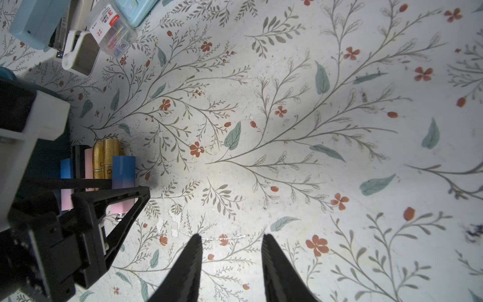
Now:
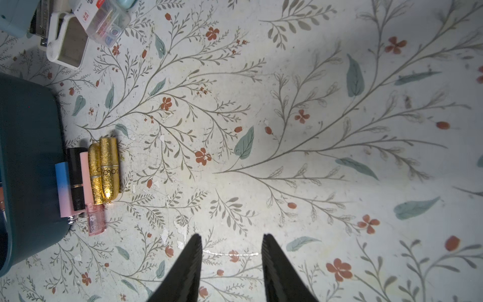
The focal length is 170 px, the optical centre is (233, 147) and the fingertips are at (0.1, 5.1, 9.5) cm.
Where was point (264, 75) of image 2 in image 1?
[249, 79]
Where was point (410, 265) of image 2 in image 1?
[377, 236]
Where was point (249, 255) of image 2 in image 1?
[237, 238]
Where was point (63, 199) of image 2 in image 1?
[65, 192]
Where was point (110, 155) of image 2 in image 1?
[112, 151]
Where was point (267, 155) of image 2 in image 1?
[252, 145]
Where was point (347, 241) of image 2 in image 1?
[323, 218]
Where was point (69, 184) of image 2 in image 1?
[72, 178]
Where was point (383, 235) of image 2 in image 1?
[352, 211]
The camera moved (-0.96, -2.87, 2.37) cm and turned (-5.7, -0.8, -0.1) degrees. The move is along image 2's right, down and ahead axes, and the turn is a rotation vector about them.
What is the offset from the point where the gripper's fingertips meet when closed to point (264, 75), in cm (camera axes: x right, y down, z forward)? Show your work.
Match in image 1: (249, 79)
Lens distortion: small
Corrected for the turn = (249, 79) rotated by (5.7, 0.8, 0.1) degrees = (252, 58)
Disparity in y = 58 - 75 = -17 px
Pixels from centre = 58 - 147 = -89 px
Depth = (focal length * move down - pixels from centre * move ahead) / disparity = (170 * (-2.87) - (-89) * 2.37) / (-17) = (-487.9 - (-210.93)) / (-17) = -276.97 / (-17) = 16.3 cm
Right of the camera ~ 2.9 cm
Down from the camera ~ -6.5 cm
Offset = (right, down, depth) - fingertips = (2.9, -6.5, 16.3) - (0.1, 5.1, 9.5) = (2.8, -11.6, 6.8) cm
Between the fingers? no
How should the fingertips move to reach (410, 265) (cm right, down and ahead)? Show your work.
Match in image 1: (377, 236)
Lens distortion: small
Corrected for the turn = (377, 236) rotated by (5.7, 0.8, 0.1) degrees = (374, 217)
Disparity in y = 217 - 265 = -48 px
Pixels from centre = 217 - 147 = 70 px
Depth = (focal length * move down - pixels from centre * move ahead) / disparity = (170 * (-2.87) - 70 * 2.37) / (-48) = (-487.9 - 165.9) / (-48) = -653.8 / (-48) = 13.6 cm
Right of the camera ~ 14.2 cm
Down from the camera ~ 8.8 cm
Offset = (right, down, depth) - fingertips = (14.2, 8.8, 13.6) - (0.1, 5.1, 9.5) = (14.1, 3.7, 4.1) cm
Between the fingers? no
